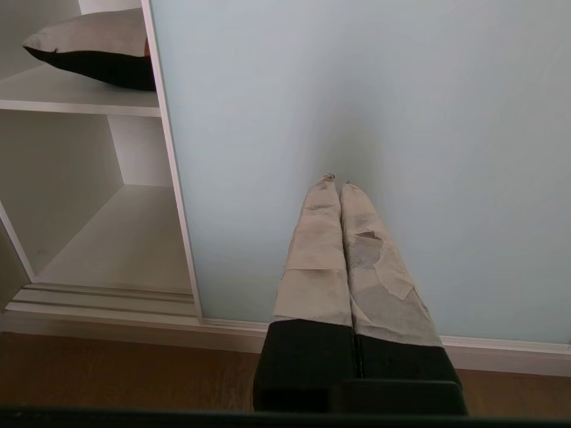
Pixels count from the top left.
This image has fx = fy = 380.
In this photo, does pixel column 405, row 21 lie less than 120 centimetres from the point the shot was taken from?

yes

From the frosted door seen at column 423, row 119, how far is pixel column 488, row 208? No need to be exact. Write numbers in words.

nineteen centimetres

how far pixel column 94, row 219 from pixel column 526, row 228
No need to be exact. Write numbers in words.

one hundred seven centimetres

